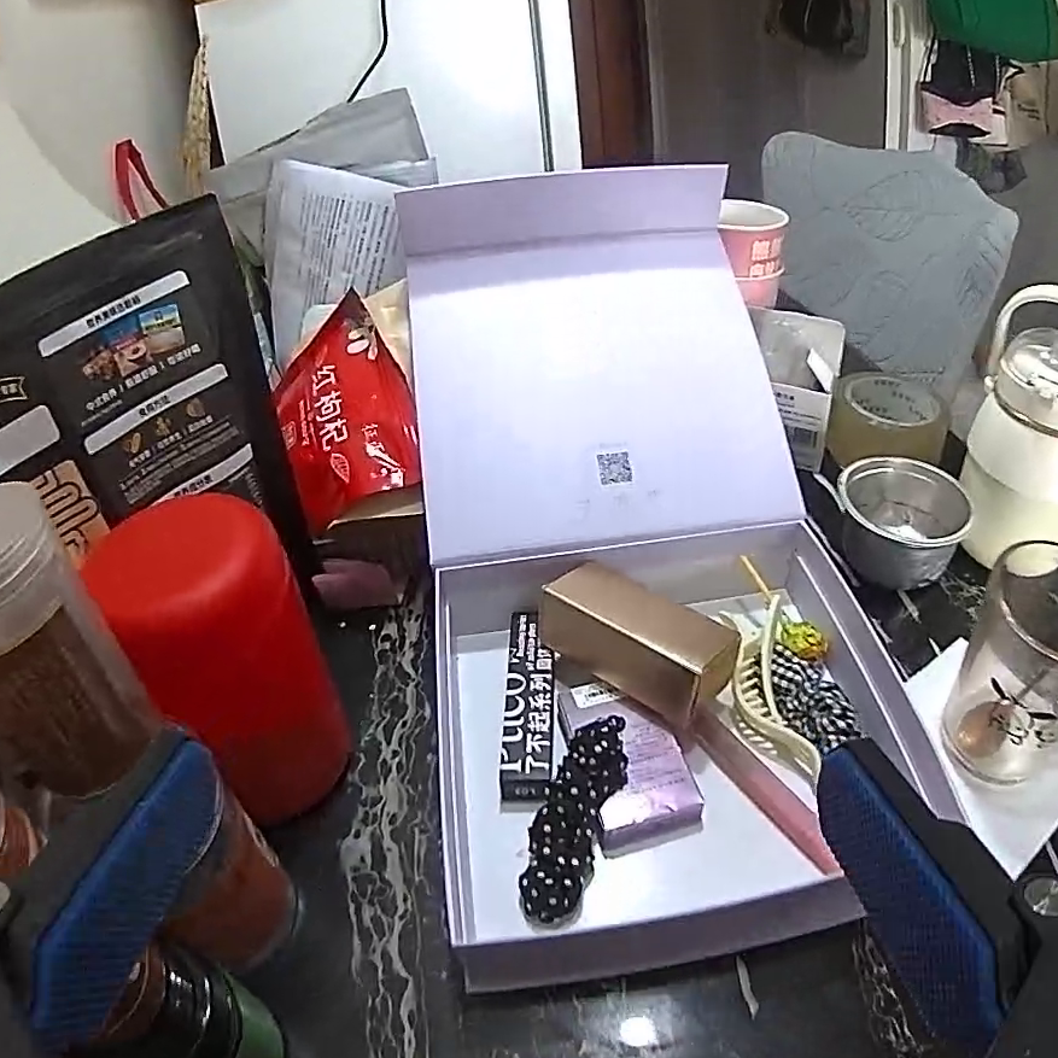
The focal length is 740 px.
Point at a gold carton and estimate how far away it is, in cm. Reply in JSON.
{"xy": [670, 658], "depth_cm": 34.1}
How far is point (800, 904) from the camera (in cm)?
25.3
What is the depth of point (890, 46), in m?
1.42
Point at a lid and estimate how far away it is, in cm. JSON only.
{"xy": [589, 369], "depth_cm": 44.4}
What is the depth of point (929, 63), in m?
1.41
